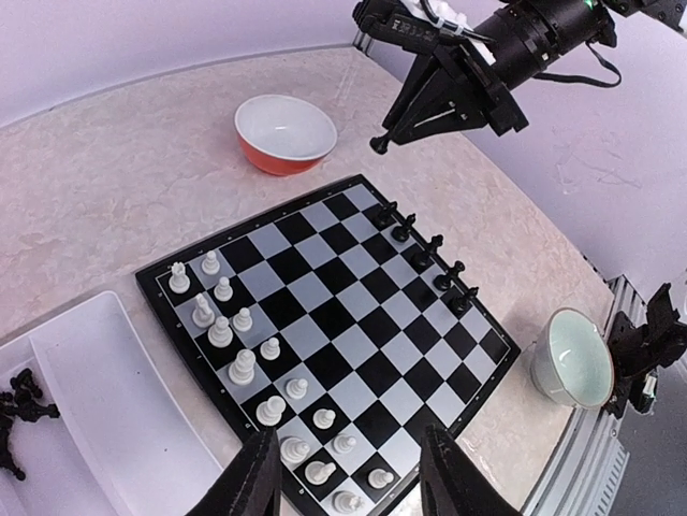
more remote of the surface at [446, 348] and the surface at [397, 488]: The surface at [446, 348]
true distance the surface at [597, 176] to the surface at [20, 342]: 817 millimeters
the surface at [20, 342] depth (from camera): 211 millimeters
viewer distance to the surface at [414, 412]: 305 millimeters
closest between the surface at [119, 130] and the surface at [597, 176]: The surface at [119, 130]
range to the surface at [186, 226]: 350 millimeters
d(the surface at [397, 488], the surface at [186, 226]): 305 millimeters
